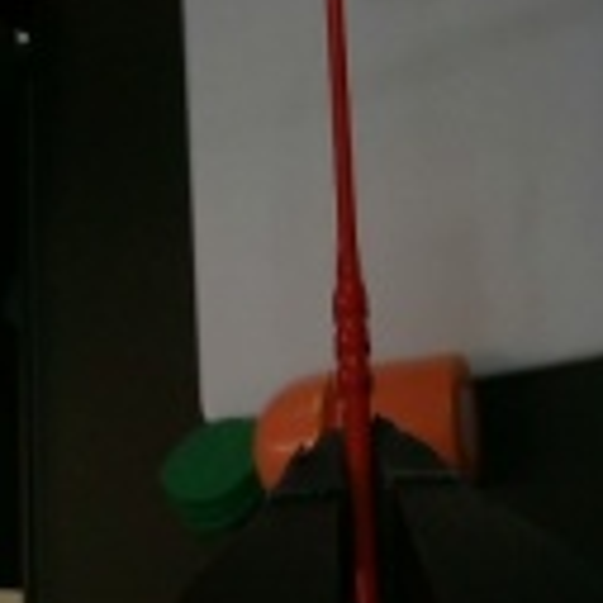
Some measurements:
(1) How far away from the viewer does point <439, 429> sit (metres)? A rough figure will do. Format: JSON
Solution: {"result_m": 0.23}
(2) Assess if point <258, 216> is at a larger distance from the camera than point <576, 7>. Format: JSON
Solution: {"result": true}
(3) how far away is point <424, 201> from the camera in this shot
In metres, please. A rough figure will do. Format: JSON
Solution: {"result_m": 0.27}
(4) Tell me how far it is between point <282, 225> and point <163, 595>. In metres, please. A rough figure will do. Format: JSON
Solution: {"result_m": 0.13}
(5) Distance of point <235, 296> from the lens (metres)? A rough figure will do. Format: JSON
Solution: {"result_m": 0.31}
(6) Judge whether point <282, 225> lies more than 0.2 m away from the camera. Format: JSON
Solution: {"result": true}
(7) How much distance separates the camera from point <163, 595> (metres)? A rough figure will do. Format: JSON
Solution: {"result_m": 0.31}
